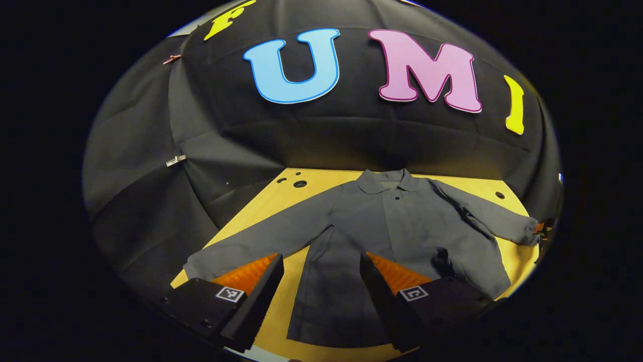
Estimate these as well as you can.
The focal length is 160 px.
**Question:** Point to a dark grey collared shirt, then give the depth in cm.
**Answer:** (402, 226), 34 cm

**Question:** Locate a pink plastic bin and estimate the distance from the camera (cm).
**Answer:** no pink plastic bin visible

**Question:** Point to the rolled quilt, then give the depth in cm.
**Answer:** not in view

